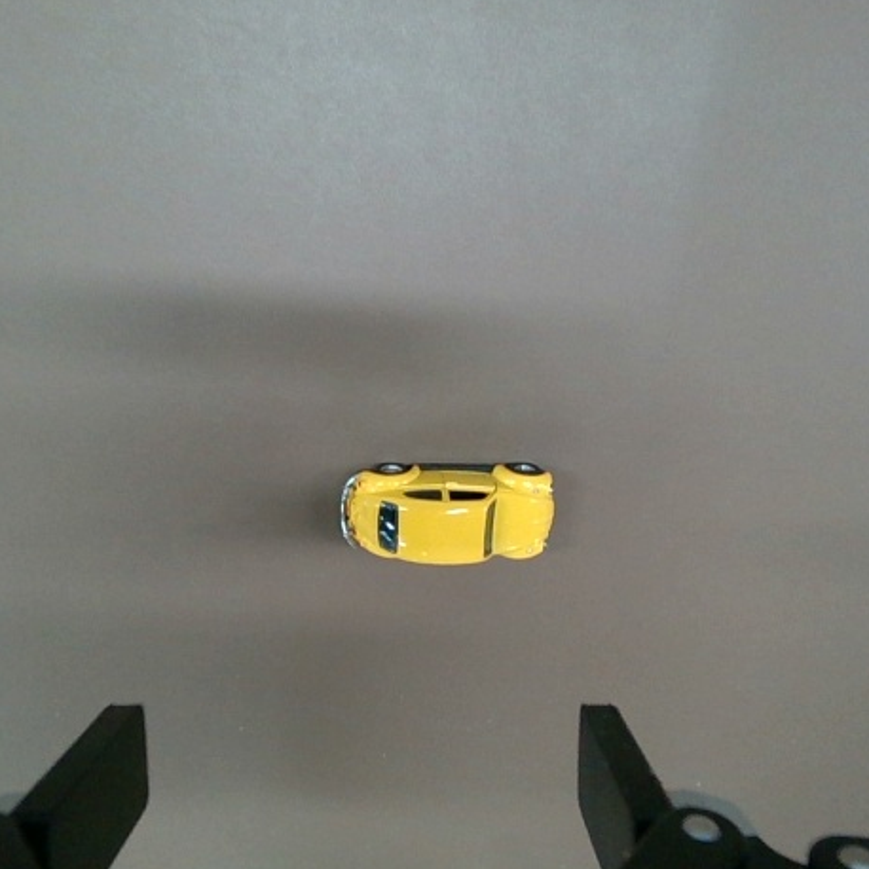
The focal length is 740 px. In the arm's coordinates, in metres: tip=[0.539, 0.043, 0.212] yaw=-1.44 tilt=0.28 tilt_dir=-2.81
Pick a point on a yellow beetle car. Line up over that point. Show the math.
Yellow beetle car: pixel (448, 513)
Where the gripper would land: (365, 409)
Error right in the picture ~ 0.039 m
Error up in the picture ~ -0.042 m
Picture right, in the arm's axes = (cos(yaw), sin(yaw)) = (cos(-1.44), sin(-1.44)) = (0.130, -0.991)
Picture up, in the arm's axes = (-sin(yaw), cos(yaw)) = (0.991, 0.130)
Move = error right * picture right + error up * picture up = 0.039 * (0.130, -0.991) + (-0.042) * (0.991, 0.130) = (-0.037, -0.044) m
New position = tip + move = (0.539, 0.043) + (-0.037, -0.044) = (0.502, -0.001) m
Distance to move = sqrt((-0.037)**2 + (-0.044)**2) = 0.057 m
Lined up before the move (within 0.02 m)? 0.057 >= 0.02, so no
